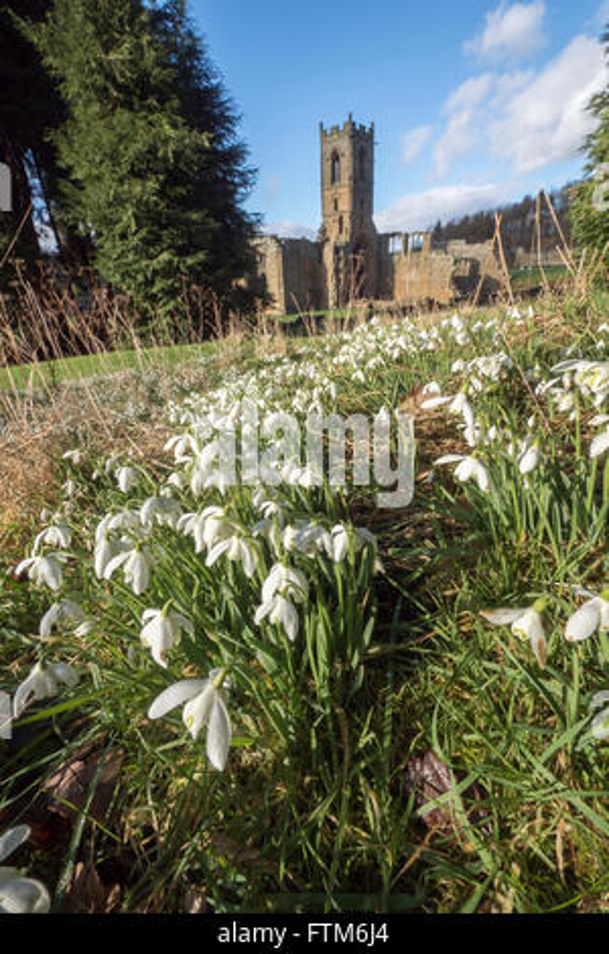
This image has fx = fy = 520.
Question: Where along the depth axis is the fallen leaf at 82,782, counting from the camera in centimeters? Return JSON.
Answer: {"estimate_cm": 21.5}

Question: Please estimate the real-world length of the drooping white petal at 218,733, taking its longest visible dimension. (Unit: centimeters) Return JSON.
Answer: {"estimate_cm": 2.3}

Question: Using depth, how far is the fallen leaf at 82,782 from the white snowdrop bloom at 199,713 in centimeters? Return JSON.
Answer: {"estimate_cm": 10.0}

